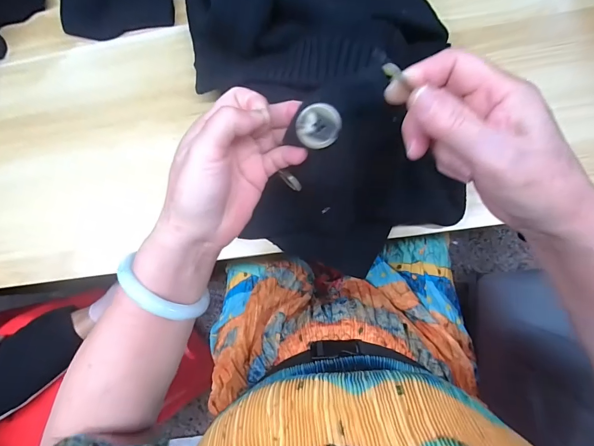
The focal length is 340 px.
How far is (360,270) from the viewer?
1.265 feet

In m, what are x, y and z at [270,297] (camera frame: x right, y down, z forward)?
(-0.040, 0.113, 0.520)

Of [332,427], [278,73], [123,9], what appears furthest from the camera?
[123,9]

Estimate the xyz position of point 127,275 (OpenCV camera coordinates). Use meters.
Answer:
(-0.116, 0.036, 0.234)

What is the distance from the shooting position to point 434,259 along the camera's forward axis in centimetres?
53.9

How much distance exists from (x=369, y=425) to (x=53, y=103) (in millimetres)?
547

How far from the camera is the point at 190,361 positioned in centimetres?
93.5

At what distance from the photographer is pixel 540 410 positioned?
496 millimetres

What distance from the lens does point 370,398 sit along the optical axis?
22.5 centimetres

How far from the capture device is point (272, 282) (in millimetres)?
534

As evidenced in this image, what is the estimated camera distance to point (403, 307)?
0.49 meters

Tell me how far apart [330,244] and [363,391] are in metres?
0.17

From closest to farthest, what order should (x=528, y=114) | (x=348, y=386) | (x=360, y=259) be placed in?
(x=528, y=114)
(x=348, y=386)
(x=360, y=259)

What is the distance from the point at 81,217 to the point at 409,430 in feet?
1.51

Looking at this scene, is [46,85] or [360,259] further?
[46,85]

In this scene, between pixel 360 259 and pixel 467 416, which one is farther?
pixel 360 259

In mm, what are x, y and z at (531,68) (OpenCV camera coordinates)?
(268, -176, 392)

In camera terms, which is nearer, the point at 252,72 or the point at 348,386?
the point at 348,386

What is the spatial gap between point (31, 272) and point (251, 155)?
0.39 meters

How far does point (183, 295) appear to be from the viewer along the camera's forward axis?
0.807ft

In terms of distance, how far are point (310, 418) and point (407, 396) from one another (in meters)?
0.07

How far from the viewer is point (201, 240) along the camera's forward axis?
0.23m

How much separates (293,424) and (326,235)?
0.637ft
